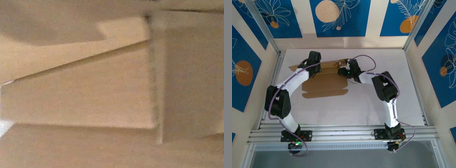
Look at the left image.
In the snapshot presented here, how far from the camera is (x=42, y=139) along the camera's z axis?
261mm

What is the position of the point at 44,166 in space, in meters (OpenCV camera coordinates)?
(-0.062, 0.075, 0.248)

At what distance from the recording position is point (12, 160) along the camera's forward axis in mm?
305

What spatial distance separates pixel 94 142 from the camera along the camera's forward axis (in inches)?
7.87

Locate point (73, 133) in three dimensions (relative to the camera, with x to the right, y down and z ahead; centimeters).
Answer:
(-3.1, 4.0, 22.3)

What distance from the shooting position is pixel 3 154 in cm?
32.9

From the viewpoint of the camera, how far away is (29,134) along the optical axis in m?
0.284

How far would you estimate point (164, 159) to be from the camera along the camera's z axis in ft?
0.486

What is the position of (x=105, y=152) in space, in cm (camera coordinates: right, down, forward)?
(-0.4, 4.7, 18.8)

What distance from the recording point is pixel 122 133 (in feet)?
0.586

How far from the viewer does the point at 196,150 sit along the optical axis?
0.135 m

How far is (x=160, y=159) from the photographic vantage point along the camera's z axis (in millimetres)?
151
